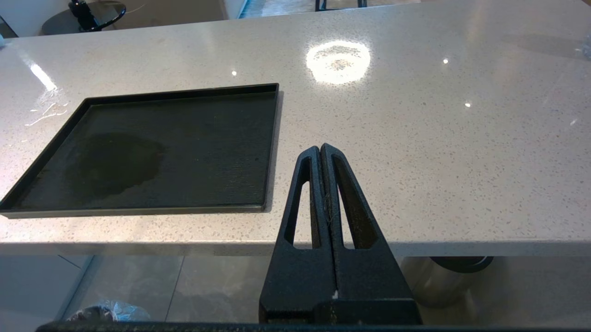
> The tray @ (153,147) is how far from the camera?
Close to 446 millimetres.
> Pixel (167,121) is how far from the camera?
Close to 484 millimetres.
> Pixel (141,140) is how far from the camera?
Close to 460 millimetres.
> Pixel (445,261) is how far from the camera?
Close to 809 millimetres.
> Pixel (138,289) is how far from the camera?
Close to 1147 millimetres.
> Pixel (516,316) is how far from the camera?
Close to 791 millimetres.
